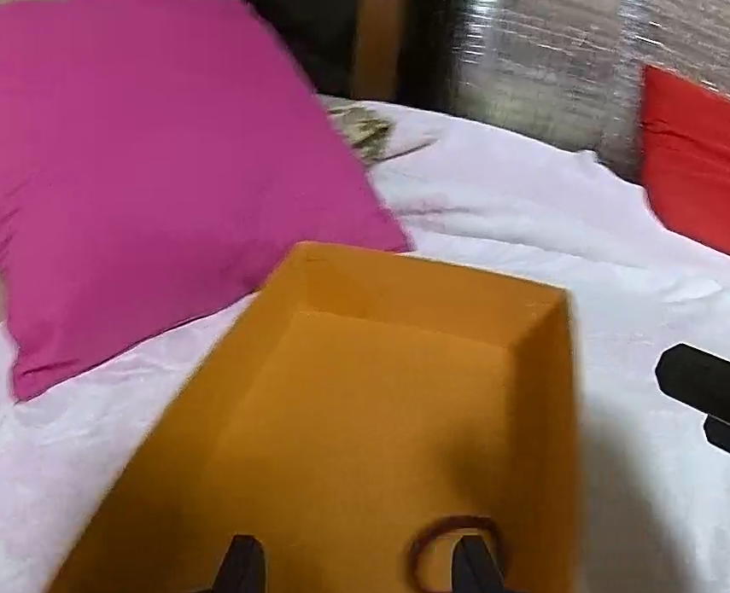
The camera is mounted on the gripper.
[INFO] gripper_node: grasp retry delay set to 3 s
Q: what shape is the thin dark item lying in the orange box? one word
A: Ring
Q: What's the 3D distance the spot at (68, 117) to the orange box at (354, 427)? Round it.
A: 0.31 meters
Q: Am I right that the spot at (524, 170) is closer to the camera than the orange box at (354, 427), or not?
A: no
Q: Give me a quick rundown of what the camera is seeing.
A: An open orange box sits on a white sheet, with a thin dark item lying inside it near the gripper tips. There are brightly coloured cushions around it, and something wrapped in clear plastic stands in the background.
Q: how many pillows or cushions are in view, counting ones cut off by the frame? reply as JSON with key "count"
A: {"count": 2}
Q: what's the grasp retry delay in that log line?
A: The grasp retry delay is 3 s.
